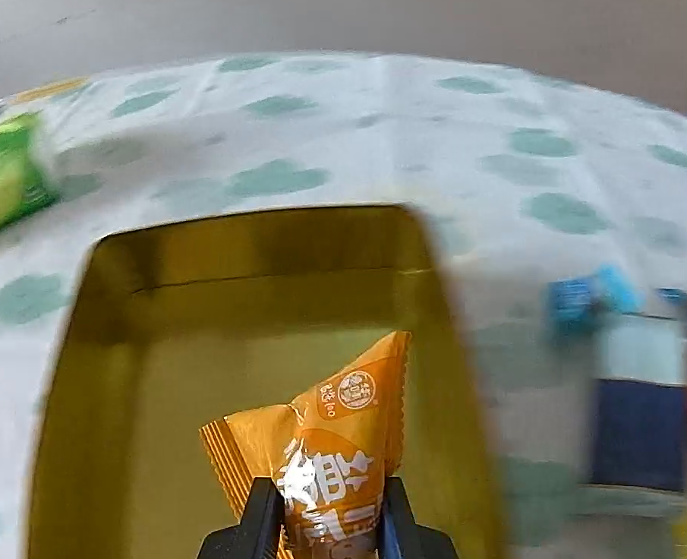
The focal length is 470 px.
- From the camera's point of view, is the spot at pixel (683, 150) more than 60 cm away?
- no
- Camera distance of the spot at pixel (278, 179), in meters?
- 0.334 m
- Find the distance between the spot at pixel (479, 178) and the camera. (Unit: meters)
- 0.340 m
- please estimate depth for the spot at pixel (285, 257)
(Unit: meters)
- 0.255 m
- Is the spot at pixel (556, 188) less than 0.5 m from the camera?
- yes
